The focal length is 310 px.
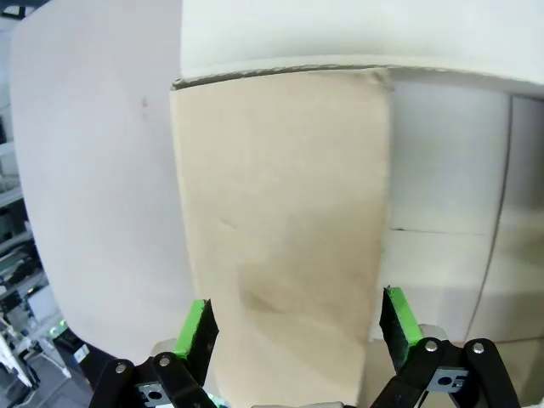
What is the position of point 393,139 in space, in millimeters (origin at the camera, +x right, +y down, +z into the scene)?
(88, -61, 219)

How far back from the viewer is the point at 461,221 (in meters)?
0.226

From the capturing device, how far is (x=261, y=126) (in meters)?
0.138

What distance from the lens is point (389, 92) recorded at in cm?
11.5

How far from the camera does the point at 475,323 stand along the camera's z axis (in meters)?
0.254

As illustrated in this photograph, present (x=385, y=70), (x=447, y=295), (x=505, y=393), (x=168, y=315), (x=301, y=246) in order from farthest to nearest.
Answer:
(x=168, y=315) → (x=447, y=295) → (x=301, y=246) → (x=385, y=70) → (x=505, y=393)

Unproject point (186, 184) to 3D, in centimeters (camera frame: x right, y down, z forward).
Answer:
(-5.1, -2.0, 16.6)

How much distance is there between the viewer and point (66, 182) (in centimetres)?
34.0

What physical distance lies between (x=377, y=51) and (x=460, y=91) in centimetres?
11.6

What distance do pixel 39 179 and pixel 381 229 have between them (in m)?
0.463

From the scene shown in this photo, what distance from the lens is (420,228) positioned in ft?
0.783

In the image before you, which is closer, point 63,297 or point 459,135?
point 459,135

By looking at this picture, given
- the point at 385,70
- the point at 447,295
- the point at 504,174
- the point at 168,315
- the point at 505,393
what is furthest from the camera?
the point at 168,315

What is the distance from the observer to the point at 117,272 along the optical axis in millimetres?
373

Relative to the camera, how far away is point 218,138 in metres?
0.149

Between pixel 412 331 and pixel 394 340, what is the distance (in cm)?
1.2

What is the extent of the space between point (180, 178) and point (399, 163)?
0.533 ft

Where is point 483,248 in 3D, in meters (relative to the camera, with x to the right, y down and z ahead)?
(0.180, 0.026, 0.228)

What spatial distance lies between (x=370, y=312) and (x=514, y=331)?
0.775 feet

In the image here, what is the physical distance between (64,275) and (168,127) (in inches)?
13.70

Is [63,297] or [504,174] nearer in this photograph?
[504,174]

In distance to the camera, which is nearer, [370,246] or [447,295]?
[370,246]

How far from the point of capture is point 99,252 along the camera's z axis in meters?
0.369
